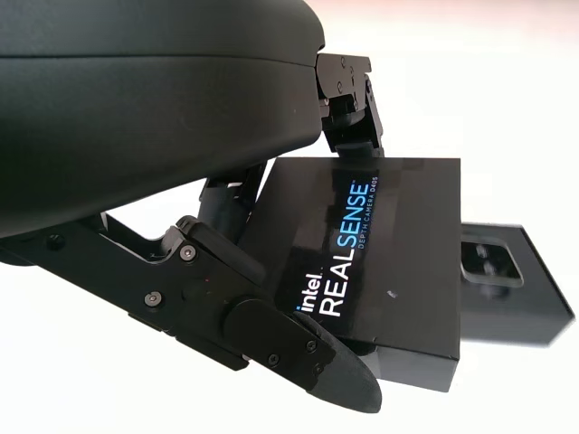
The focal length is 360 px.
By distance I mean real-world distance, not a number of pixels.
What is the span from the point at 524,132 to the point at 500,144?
0.114 ft

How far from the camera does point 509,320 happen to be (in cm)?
22.1

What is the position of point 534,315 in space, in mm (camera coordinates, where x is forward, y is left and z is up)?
(219, -153, -63)

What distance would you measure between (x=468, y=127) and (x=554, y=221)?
146mm

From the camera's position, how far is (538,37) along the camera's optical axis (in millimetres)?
469

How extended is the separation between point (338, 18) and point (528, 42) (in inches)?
10.05

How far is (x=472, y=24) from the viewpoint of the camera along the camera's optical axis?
476 mm

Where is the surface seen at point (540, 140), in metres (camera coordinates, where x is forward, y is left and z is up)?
(0.390, -0.279, 0.082)

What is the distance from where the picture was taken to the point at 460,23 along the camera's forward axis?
477 millimetres

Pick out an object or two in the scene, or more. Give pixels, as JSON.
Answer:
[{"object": "box", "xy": [507, 289]}, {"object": "lid", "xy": [380, 262]}]

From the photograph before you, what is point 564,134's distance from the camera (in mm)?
394

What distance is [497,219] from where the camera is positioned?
1.072 feet

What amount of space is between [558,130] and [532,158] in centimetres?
6.1

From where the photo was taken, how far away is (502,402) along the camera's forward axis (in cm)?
21.0

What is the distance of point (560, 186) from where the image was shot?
356 mm

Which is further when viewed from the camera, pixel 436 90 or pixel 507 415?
pixel 436 90

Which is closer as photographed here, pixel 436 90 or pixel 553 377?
pixel 553 377
